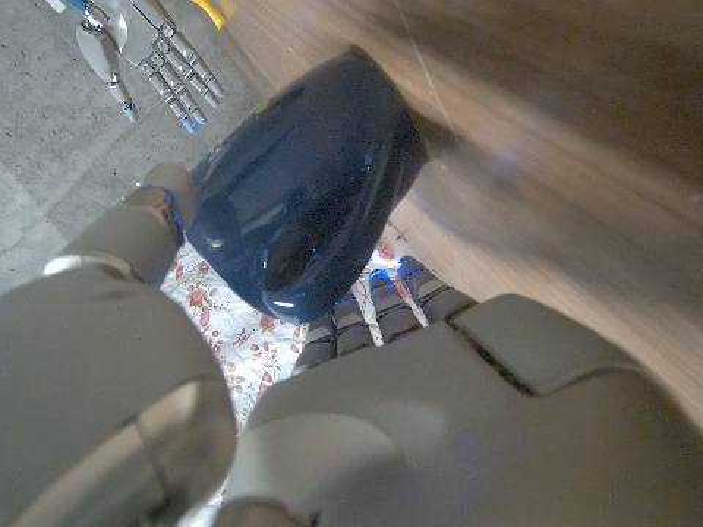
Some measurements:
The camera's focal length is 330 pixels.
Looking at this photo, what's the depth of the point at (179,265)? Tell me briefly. 0.953 meters, roughly.
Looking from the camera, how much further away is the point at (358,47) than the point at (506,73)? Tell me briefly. 0.065 meters more distance.
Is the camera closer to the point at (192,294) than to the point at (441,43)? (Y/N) N
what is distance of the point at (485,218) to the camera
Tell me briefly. Roughly 0.155 meters.
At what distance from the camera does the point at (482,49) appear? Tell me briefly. I'd say 0.086 meters.
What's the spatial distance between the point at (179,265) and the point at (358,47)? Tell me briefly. It comes to 0.956 meters.
